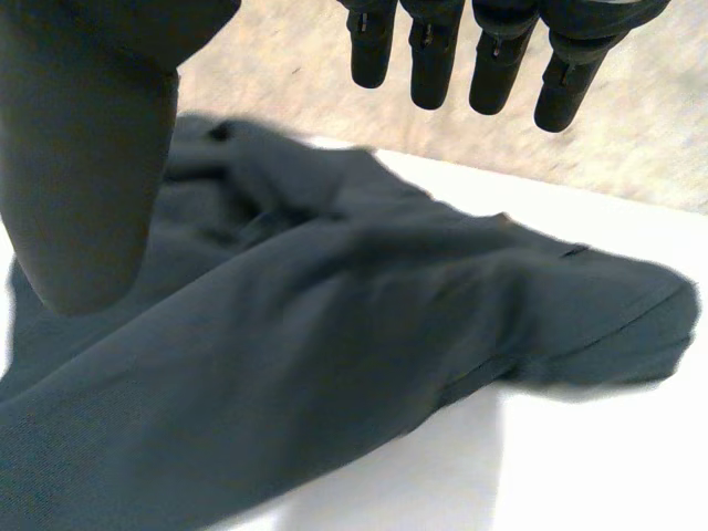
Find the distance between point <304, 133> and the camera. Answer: 77.5 centimetres
